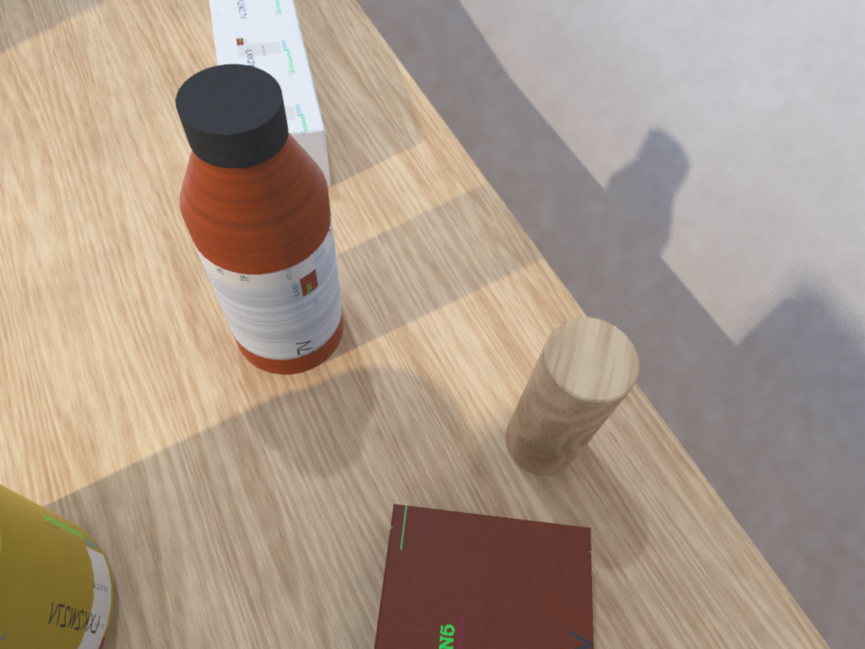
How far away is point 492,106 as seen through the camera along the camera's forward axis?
0.546m

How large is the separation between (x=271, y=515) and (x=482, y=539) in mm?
86

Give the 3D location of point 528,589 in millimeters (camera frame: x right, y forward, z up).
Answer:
(33, 213, -91)

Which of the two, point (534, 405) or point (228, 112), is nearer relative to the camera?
point (228, 112)

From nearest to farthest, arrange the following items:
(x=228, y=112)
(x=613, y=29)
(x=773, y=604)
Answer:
(x=228, y=112), (x=773, y=604), (x=613, y=29)

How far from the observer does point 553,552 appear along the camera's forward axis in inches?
8.66

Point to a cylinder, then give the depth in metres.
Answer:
[570,394], 0.197 metres

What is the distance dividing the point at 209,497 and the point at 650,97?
1.070 ft

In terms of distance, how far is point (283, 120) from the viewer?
0.184 metres

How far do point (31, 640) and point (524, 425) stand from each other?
0.168 metres

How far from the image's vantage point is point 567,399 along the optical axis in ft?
0.656

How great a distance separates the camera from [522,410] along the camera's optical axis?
236mm

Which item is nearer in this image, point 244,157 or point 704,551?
point 244,157

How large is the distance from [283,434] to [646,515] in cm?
15.5

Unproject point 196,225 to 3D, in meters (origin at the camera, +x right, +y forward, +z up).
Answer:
(-0.076, 0.201, 0.032)

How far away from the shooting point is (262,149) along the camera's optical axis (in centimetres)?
18.1

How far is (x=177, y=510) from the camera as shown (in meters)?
0.246

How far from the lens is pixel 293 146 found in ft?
0.650
